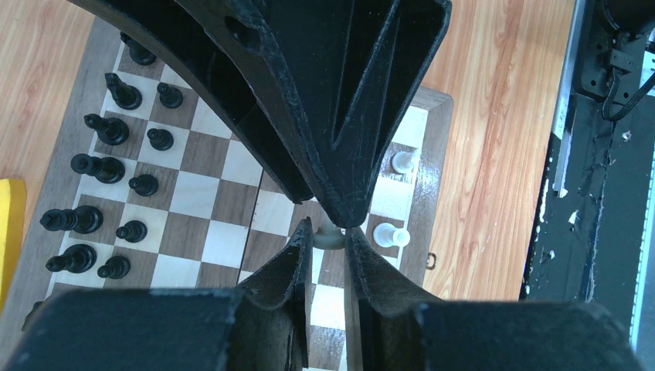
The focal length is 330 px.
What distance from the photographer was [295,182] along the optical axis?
141mm

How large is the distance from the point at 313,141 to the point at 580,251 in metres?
0.349

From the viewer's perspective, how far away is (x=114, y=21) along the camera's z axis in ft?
0.311

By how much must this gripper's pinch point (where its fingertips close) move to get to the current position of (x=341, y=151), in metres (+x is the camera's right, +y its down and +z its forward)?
(0.004, -0.029, -0.045)

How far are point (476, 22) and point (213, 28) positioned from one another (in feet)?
1.089

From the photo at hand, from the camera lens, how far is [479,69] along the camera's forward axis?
323 millimetres

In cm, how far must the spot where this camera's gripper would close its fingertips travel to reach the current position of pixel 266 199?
11.4

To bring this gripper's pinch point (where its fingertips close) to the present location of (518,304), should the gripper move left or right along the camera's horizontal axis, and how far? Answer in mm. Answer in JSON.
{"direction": "right", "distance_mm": 20}

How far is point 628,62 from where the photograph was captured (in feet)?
1.116

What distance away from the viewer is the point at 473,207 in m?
0.310

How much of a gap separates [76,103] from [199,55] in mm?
195

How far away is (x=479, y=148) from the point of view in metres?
0.316

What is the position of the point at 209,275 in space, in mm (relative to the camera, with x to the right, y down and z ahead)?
(-90, 63, 241)

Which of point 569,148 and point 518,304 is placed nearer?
point 518,304

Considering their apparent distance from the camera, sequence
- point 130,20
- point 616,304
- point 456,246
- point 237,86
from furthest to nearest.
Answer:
point 616,304 → point 456,246 → point 237,86 → point 130,20

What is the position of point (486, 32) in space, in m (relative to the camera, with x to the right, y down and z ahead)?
(0.151, -0.155, 0.327)

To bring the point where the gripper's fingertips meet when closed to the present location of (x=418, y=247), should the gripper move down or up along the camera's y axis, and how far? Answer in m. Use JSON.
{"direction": "down", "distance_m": 0.030}

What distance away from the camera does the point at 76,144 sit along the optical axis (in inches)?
9.16

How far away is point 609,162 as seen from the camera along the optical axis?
0.337 m

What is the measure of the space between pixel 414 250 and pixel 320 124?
202 millimetres

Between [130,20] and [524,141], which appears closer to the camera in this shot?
[130,20]

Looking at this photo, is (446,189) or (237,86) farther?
(446,189)

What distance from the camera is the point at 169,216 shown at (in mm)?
239

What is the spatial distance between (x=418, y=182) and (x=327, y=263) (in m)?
0.099

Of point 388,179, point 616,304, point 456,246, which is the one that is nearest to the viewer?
point 388,179

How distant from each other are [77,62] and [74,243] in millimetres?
142

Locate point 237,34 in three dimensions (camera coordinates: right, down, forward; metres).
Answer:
(-0.020, -0.032, 0.070)
